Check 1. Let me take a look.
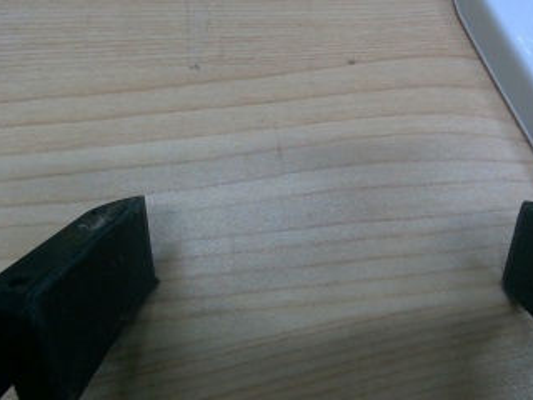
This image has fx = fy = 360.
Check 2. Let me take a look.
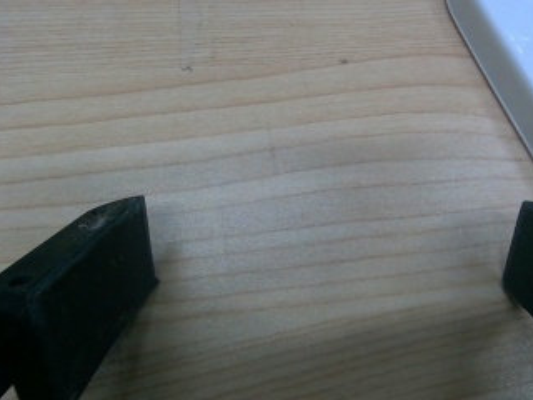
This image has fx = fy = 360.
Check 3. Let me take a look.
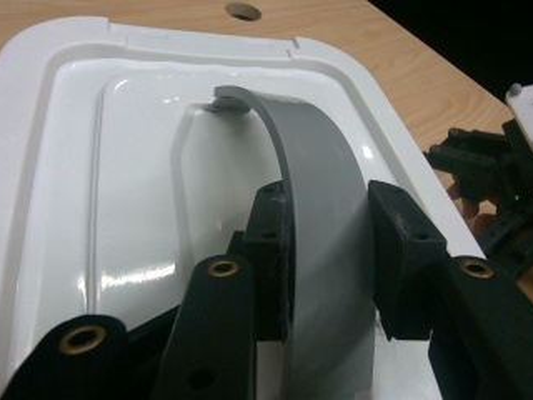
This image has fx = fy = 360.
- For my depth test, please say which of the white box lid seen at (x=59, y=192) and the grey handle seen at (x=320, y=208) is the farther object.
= white box lid
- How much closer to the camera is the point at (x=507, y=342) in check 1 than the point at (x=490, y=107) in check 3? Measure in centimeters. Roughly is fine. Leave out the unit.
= 38
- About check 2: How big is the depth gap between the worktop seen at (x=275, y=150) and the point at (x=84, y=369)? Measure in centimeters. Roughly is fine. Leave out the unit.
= 4
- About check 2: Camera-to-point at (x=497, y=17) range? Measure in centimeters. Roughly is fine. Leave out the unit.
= 12
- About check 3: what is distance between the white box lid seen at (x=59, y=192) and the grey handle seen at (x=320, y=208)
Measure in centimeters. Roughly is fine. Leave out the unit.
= 10
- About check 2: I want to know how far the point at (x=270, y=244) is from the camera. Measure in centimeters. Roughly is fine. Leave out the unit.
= 10
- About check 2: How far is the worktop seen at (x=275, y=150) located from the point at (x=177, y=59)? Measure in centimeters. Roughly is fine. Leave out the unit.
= 5
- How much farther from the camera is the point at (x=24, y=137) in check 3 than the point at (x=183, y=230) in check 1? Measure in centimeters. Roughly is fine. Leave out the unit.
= 4
